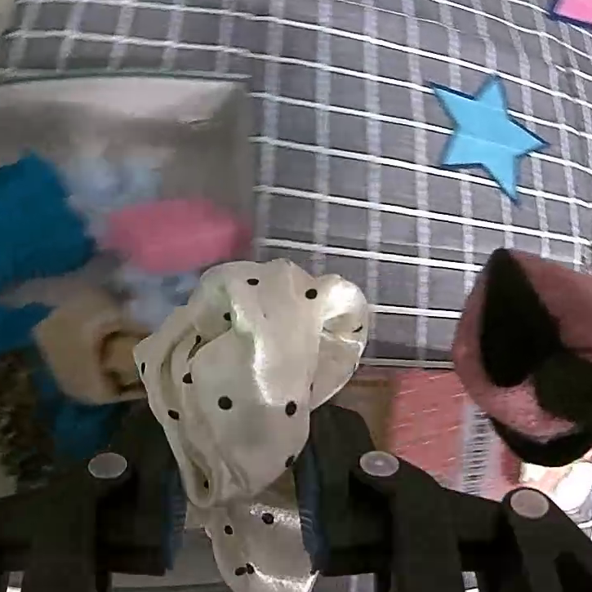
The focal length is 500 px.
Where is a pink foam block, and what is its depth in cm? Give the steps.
Pixel: (172, 233)
Edge pixels: (103, 243), (247, 228)
Size in pixels = √((247 − 103)² + (243 − 228)²) = 145 px
Physical size ≈ 7.7 cm
Depth = focal length × physical size ÷ size in pixels = 500 × 7.7 ÷ 145 = 26.6 cm
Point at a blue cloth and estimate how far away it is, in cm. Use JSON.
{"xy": [28, 233], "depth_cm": 28.8}
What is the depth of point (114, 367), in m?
0.250
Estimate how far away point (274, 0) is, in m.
0.402
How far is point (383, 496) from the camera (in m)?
0.070
